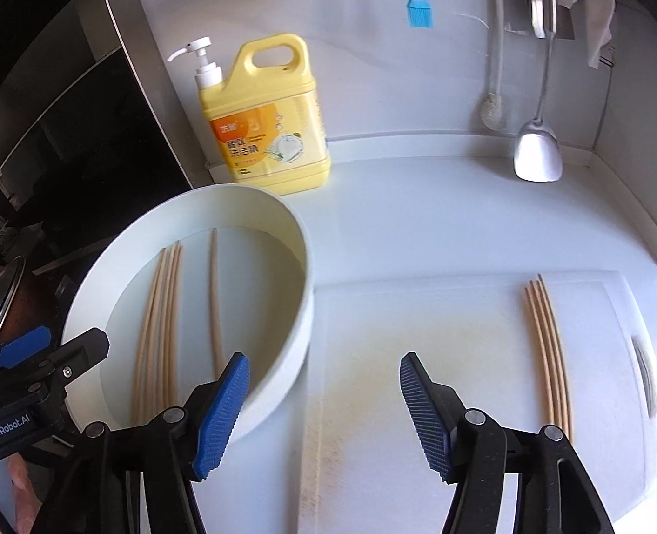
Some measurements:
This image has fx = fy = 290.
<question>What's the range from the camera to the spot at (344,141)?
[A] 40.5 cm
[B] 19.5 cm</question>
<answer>A</answer>
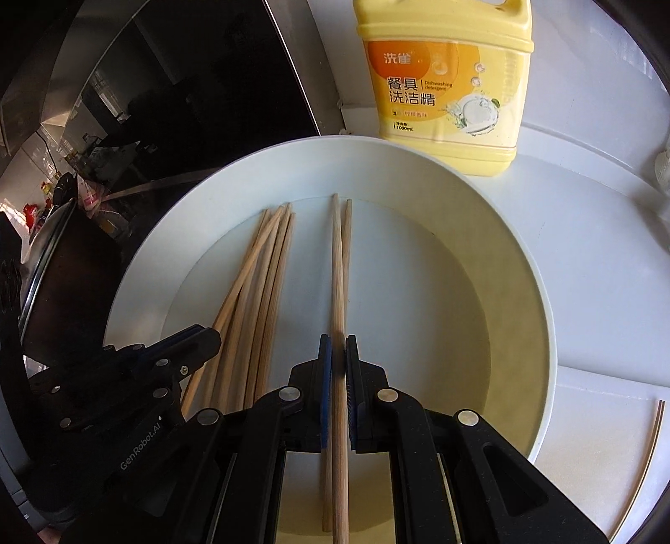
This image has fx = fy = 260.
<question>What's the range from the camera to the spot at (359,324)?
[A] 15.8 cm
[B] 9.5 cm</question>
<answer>A</answer>
